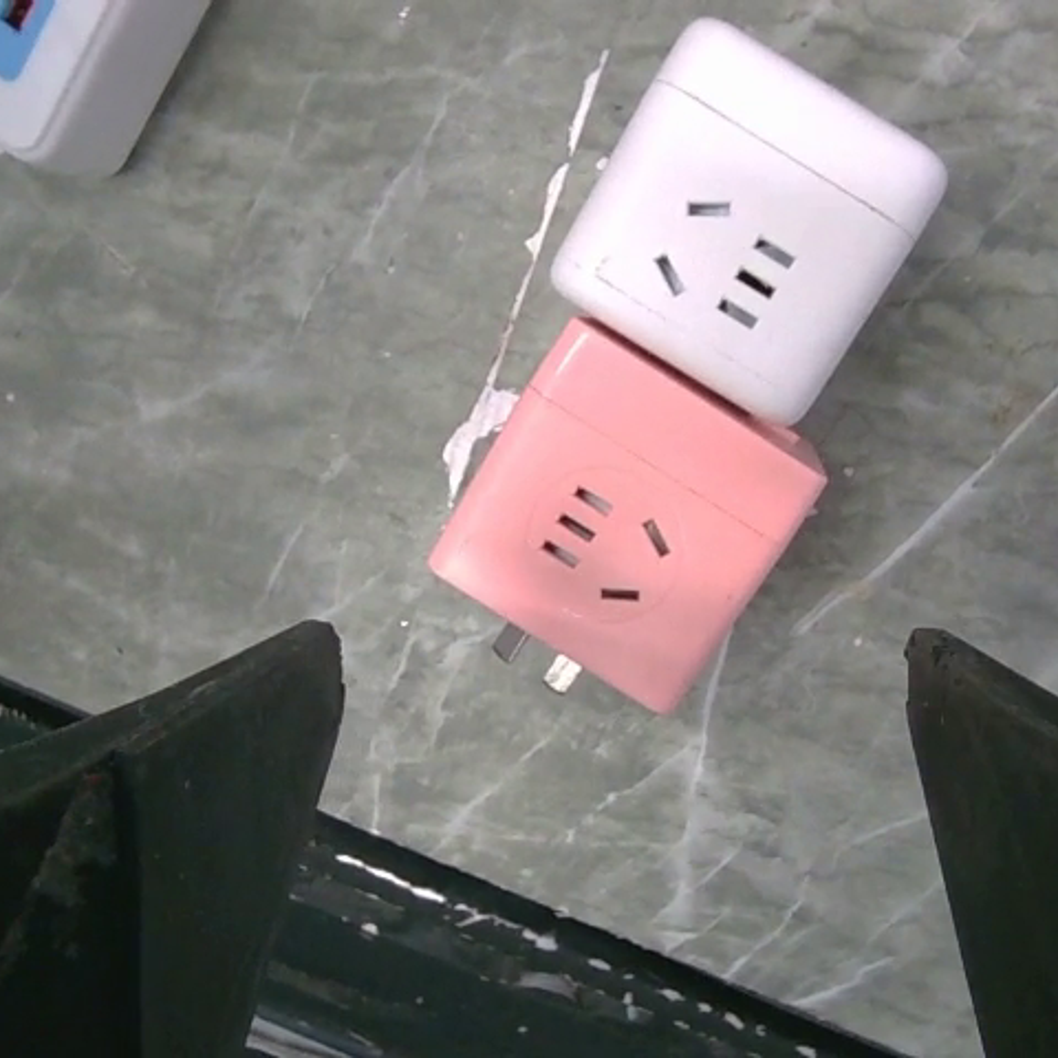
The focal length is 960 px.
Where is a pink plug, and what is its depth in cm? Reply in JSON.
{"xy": [635, 505], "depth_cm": 18.5}
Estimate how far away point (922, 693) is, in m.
0.139
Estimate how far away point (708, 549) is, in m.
0.186
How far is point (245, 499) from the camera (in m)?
0.258
